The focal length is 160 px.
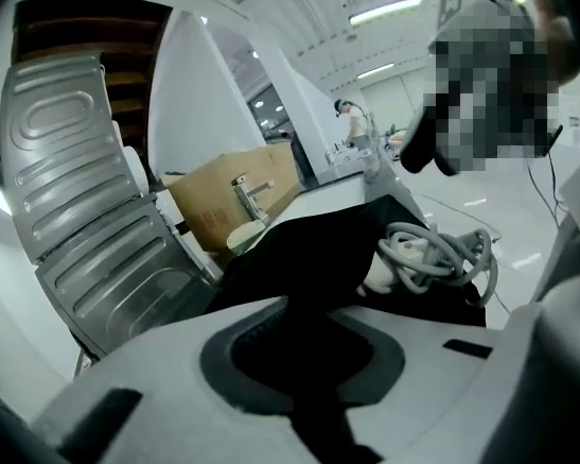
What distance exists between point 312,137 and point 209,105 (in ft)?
3.61

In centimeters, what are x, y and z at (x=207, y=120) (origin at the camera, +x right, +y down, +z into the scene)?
(-69.5, -90.5, 106.4)

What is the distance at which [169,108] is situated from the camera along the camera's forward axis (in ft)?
3.68

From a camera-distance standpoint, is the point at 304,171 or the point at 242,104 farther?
the point at 304,171

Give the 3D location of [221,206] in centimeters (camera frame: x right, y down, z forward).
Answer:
(-29.2, -10.5, 64.3)

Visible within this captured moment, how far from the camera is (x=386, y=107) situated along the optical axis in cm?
402.3

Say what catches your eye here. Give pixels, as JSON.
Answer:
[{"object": "black bag", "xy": [317, 245]}]

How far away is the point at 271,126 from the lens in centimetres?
418.0

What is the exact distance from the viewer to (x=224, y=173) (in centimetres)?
56.6

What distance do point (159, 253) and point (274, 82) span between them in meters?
2.01

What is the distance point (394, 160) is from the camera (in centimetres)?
302.5

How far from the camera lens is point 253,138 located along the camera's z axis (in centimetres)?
103.0

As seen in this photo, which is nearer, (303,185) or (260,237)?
(260,237)

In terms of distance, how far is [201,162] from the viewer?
132.0 centimetres

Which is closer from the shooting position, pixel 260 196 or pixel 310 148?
pixel 260 196

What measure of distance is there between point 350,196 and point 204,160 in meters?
1.42

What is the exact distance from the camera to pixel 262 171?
67.7 centimetres

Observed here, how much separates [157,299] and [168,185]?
0.57m
